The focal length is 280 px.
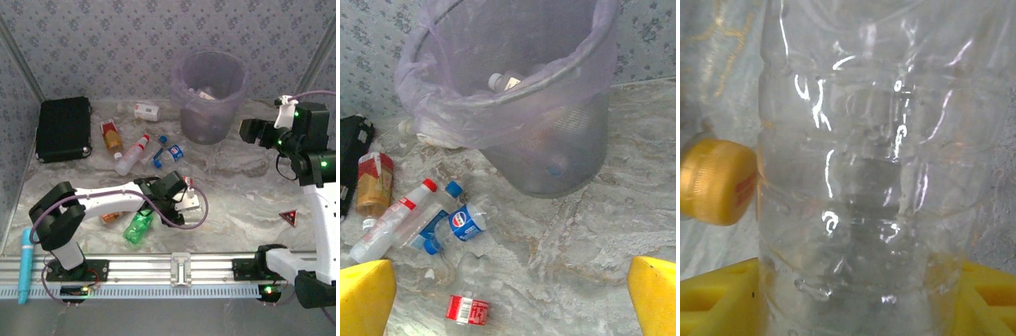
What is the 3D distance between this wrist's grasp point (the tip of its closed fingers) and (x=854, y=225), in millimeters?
27

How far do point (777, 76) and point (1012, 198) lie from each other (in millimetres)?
124

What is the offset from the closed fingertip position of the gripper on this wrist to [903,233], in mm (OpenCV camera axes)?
(24, -7, 26)

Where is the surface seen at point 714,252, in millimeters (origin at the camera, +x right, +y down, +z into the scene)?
(-64, 40, 130)

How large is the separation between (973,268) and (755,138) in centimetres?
10.3

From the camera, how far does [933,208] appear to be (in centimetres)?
12.2

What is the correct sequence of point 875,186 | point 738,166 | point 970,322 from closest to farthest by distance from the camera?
point 970,322 < point 738,166 < point 875,186

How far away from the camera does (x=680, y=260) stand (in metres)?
0.130

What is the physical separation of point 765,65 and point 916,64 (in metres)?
0.069

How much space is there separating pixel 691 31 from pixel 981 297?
0.508 feet

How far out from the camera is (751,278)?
74 mm

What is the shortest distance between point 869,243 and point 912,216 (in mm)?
23

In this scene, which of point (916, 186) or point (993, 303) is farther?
point (916, 186)

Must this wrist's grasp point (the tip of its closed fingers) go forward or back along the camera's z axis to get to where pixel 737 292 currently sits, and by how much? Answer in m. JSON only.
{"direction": "back", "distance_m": 0.027}

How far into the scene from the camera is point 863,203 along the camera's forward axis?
0.120 metres

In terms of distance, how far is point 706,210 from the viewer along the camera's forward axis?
8.8cm

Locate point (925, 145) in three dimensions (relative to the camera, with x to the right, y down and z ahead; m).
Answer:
(0.034, -0.010, 0.121)

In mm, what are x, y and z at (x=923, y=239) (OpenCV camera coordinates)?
(33, 32, 121)

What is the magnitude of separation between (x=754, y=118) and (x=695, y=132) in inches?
1.14

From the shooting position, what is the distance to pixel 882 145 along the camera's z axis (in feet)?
0.394

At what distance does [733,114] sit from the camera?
0.128m

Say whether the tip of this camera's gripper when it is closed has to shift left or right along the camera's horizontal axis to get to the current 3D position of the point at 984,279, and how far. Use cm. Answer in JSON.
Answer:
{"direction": "right", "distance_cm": 3.6}

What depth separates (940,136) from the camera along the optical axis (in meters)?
0.121

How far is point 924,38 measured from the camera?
0.121 m

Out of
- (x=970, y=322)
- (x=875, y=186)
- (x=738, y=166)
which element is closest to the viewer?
(x=970, y=322)

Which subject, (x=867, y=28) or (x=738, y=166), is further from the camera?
(x=867, y=28)

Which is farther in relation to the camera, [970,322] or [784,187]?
[784,187]
